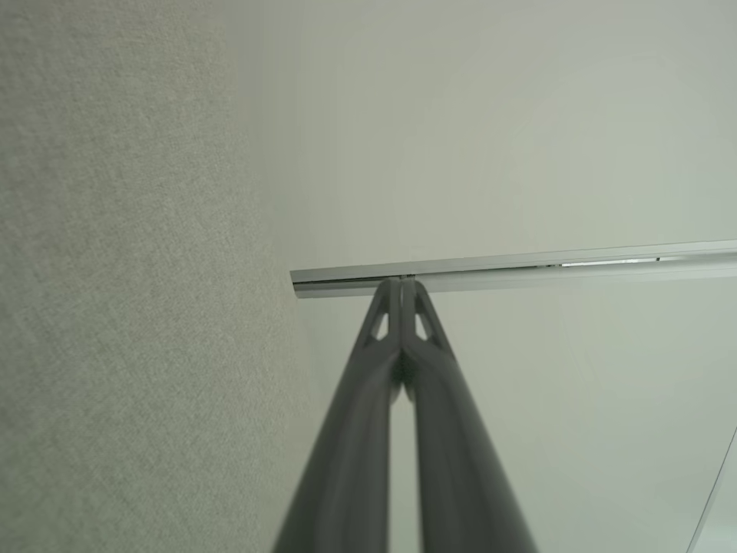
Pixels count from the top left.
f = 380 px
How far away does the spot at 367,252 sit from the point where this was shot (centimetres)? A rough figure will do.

It's roughly 74 centimetres from the lens.

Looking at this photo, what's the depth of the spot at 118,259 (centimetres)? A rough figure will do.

Close to 20 centimetres.

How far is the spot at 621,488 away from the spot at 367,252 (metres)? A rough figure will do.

Just about 0.96 metres.

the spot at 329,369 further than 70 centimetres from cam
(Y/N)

Y

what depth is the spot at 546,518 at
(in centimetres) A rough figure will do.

It's roughly 104 centimetres from the lens.

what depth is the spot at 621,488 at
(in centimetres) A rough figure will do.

Roughly 95 centimetres.

